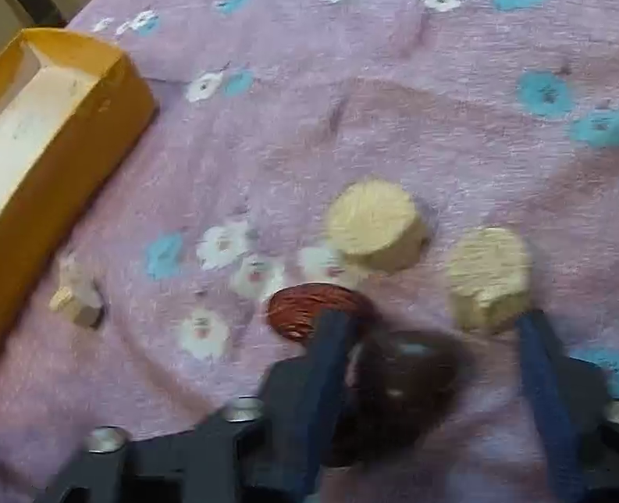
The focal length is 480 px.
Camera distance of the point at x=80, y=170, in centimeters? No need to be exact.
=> It's 23 centimeters away.
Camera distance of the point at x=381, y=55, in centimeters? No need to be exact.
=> It's 19 centimeters away.
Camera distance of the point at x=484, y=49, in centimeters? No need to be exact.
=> It's 17 centimeters away.
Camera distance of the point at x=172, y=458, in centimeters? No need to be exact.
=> It's 8 centimeters away.
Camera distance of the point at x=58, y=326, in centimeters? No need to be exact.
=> It's 20 centimeters away.
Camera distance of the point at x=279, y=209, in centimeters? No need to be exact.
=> It's 17 centimeters away.
